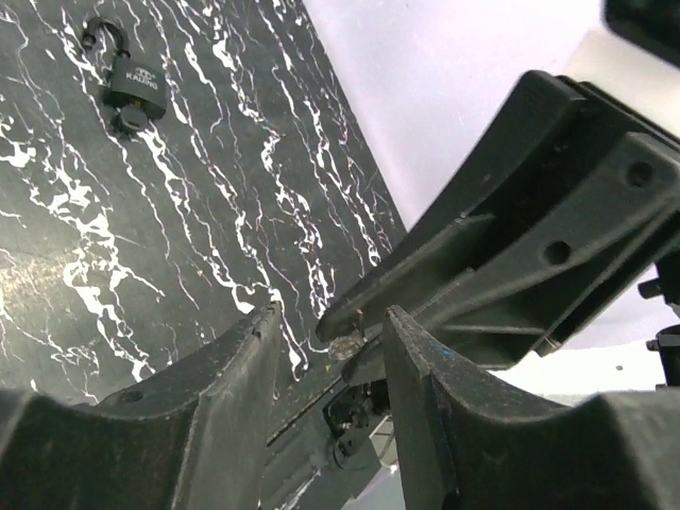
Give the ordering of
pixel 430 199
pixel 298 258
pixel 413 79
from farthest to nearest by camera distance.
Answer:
pixel 430 199 → pixel 413 79 → pixel 298 258

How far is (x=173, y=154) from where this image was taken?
502mm

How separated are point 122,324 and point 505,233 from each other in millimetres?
356

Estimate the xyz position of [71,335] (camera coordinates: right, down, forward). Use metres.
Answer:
(-0.225, 0.067, 0.379)

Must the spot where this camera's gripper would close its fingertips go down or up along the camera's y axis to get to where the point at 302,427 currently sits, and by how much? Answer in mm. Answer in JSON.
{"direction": "down", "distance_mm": 181}

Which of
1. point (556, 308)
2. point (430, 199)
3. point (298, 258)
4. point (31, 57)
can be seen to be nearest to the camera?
point (556, 308)

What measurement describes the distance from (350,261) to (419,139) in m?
0.255

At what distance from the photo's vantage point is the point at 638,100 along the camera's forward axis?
0.504ft

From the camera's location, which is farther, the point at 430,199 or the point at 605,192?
the point at 430,199

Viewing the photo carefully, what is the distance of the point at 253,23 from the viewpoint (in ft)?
2.172

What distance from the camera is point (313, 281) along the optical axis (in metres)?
0.606

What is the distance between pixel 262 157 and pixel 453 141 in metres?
0.319

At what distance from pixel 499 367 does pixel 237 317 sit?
363 millimetres

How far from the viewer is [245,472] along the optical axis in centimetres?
9.4

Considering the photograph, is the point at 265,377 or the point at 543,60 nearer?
the point at 265,377

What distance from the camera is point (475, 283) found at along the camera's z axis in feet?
0.505

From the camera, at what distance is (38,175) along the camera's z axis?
15.56 inches

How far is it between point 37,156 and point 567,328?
17.05 inches

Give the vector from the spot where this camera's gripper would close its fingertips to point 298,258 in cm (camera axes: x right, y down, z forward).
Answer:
(-5.1, -1.4, 44.8)

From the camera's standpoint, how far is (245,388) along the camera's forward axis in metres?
0.094

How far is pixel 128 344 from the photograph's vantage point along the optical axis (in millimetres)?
411

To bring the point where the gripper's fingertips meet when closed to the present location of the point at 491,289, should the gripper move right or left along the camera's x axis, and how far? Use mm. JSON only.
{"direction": "right", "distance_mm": 54}

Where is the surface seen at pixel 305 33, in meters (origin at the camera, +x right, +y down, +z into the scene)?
(-0.057, -0.363, 0.752)

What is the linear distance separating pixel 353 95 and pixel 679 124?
0.695 m

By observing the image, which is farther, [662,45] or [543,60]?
[543,60]

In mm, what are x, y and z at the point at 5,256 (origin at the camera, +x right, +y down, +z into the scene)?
(-266, 1, 360)

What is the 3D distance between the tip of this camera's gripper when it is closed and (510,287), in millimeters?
60
